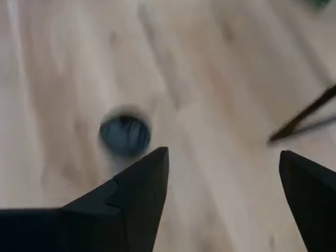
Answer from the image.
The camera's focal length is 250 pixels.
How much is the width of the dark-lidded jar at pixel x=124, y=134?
~4.2cm
